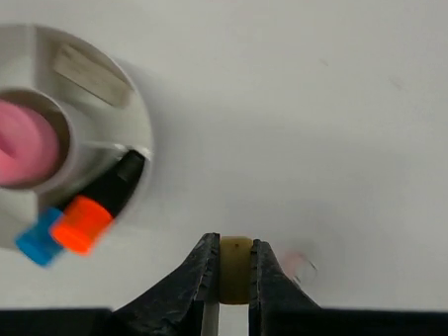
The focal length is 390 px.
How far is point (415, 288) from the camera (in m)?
0.430
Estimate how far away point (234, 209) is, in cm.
37.7
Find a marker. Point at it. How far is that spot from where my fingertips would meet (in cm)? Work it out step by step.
Where the fingertips would meet: pixel (237, 247), depth ≈ 14.9 cm
Marker: pixel (93, 210), depth ≈ 25.7 cm
Forward = object depth − fingertip depth = 25.7 − 14.9 = 10.8 cm
Right of the fingertips ≈ -10.0 cm
Down from the fingertips ≈ -1.3 cm
Straight-line distance = √(forward² + right² + down²) = √(10.8² + (-10.0)² + (-1.3)²) = 14.8 cm
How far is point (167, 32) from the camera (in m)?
0.345
